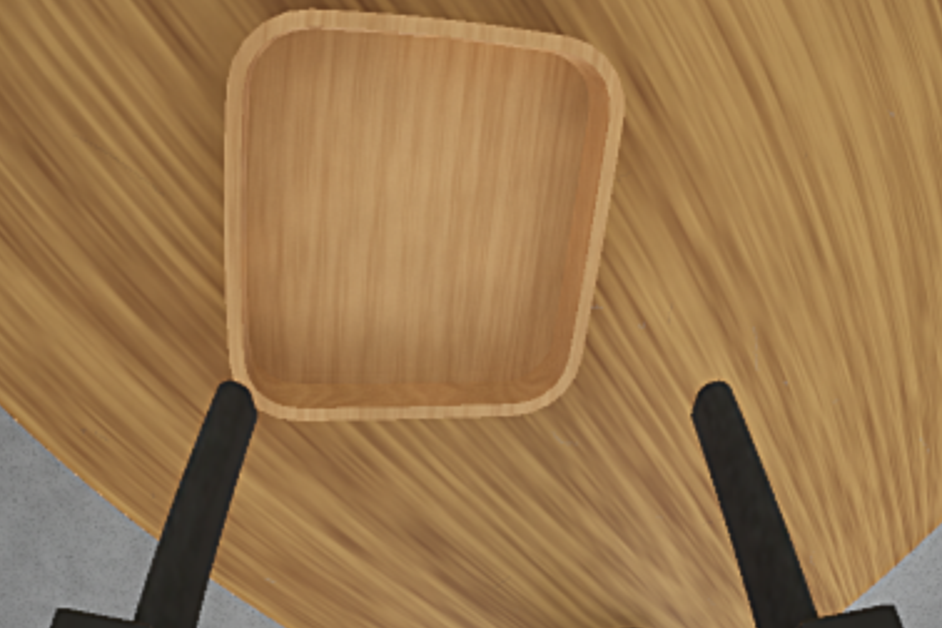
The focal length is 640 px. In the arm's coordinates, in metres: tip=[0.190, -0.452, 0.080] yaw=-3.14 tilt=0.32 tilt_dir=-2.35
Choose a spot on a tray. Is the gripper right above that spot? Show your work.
Tray: at (412, 213)
Spot straight below the gripper: (408, 255)
Gap right in the image ≈ 0.002 m
Gap up in the image ≈ 0.016 m
Image right, in the arm's axes = (cos(yaw), sin(yaw)) = (cos(-3.14), sin(-3.14)) = (-1.000, -0.002)
Image up, in the arm's axes = (-sin(yaw), cos(yaw)) = (0.002, -1.000)
Move = gap right · image right + gap up · image up = 0.002 · (-1.000, -0.002) + 0.016 · (0.002, -1.000) = (-0.002, -0.016) m
New position = tip + move = (0.190, -0.452) + (-0.002, -0.016) = (0.188, -0.468) m
Length of the move = √((-0.002)² + (-0.016)²) = 0.016 m
Lined up (within 0.02 m)? 0.016 < 0.02, so yes
